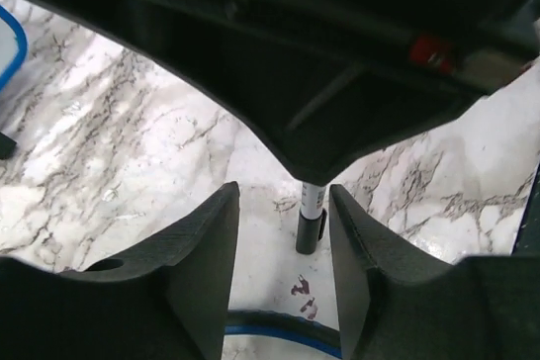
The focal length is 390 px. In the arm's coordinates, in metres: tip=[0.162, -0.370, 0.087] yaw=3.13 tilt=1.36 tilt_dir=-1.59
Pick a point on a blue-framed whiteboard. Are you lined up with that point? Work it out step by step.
Blue-framed whiteboard: pixel (4, 41)
Where the gripper would land if it went straight down: (283, 193)
Offset right in the picture ≈ -0.171 m
Offset up in the picture ≈ 0.110 m
Picture right, in the arm's axes = (cos(yaw), sin(yaw)) = (cos(3.13), sin(3.13)) = (-1.000, 0.012)
Picture up, in the arm's axes = (-sin(yaw), cos(yaw)) = (-0.012, -1.000)
Move = offset right × picture right + offset up × picture up = -0.171 × (-1.000, 0.012) + 0.110 × (-0.012, -1.000) = (0.170, -0.112) m
Goal = tip + move = (0.162, -0.370) + (0.170, -0.112) = (0.332, -0.482) m
Distance to move = √(0.170² + (-0.112)²) = 0.204 m
Lined up (within 0.02 m)? 0.204 ≥ 0.02, so no
